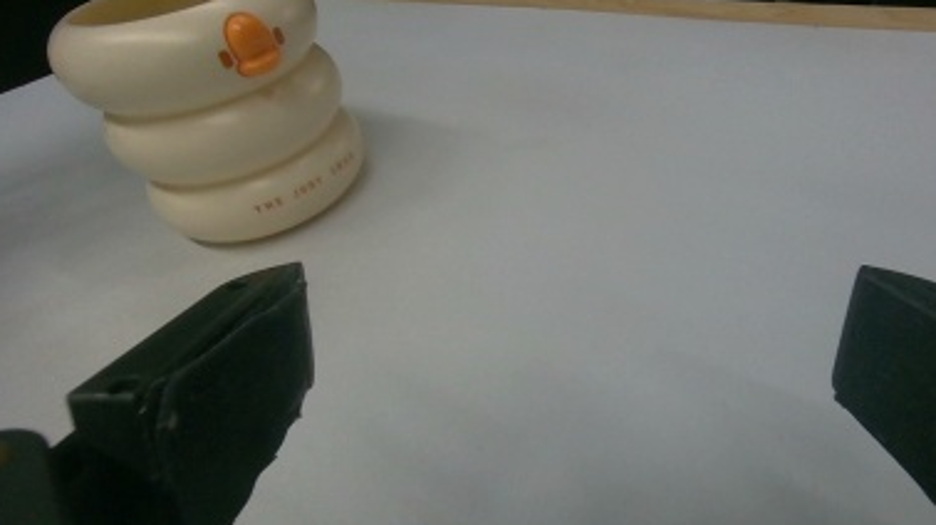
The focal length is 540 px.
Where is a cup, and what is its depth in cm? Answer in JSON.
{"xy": [241, 117], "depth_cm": 21.2}
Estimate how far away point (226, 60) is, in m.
0.20
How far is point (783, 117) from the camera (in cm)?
26.6
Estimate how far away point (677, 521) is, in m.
0.14
